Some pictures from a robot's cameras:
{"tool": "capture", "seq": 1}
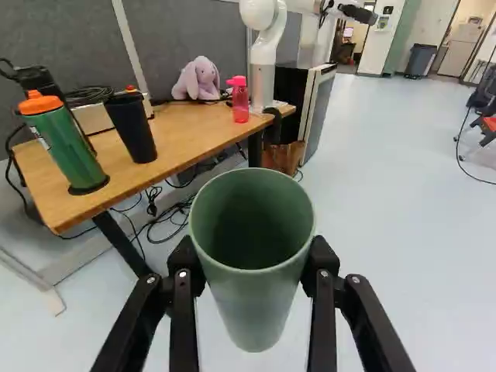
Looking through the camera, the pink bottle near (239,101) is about 0.750 meters away.
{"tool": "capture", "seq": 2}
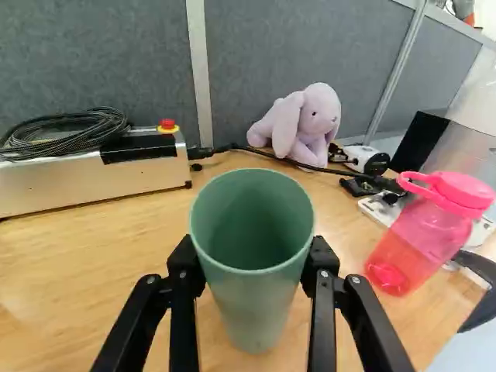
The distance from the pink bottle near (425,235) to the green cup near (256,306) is 0.207 meters.
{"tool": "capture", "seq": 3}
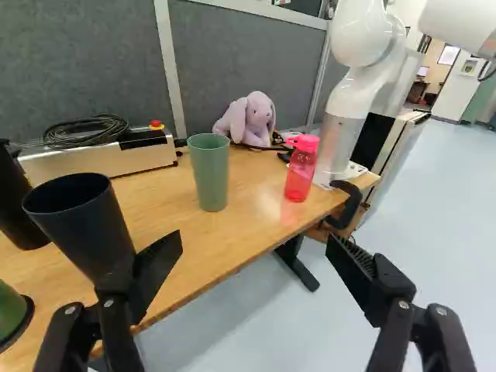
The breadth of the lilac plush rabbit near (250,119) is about 0.214 meters.
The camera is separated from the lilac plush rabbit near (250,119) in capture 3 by 0.679 meters.
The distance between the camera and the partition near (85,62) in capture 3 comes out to 0.505 meters.
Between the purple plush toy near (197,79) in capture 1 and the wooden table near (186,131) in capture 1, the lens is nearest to the wooden table.
